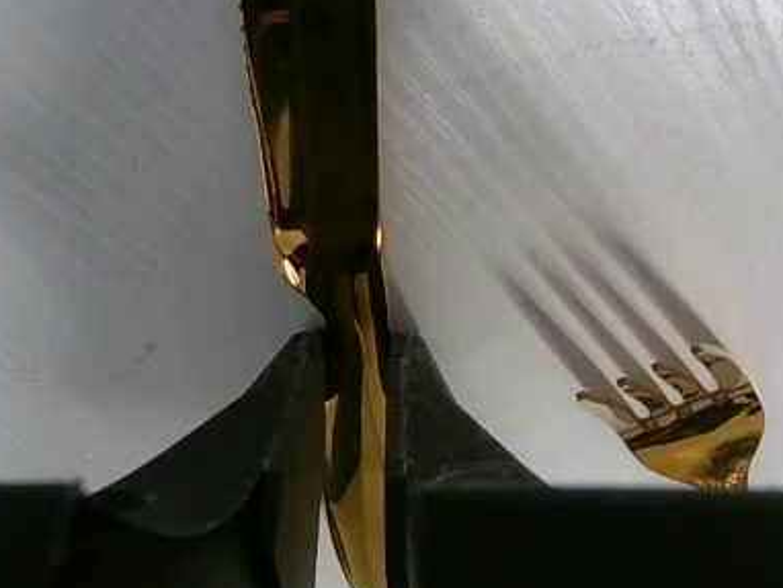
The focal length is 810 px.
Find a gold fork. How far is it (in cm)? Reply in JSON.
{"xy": [679, 421], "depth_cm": 15.8}
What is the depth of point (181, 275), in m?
0.140
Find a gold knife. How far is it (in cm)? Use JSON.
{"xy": [331, 134], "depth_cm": 12.1}
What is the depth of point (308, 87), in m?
0.117
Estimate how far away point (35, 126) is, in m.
0.124
